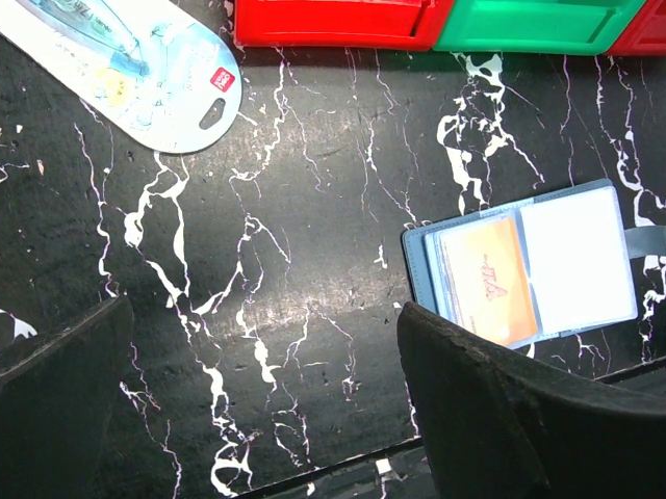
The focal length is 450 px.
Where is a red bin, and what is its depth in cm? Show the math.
Location: (330, 23)
Endpoints: (234, 24), (442, 24)
Size in pixels = 442 - 234 = 208 px
Real size ≈ 11.9 cm
Depth = focal length · real size / size in pixels = 450 · 11.9 / 208 = 25.7 cm
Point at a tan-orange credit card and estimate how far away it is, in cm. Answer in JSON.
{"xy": [480, 246], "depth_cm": 30.3}
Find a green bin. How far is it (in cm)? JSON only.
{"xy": [547, 26], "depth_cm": 26.8}
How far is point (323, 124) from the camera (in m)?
0.288
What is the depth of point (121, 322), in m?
0.140
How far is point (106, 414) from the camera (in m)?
0.128
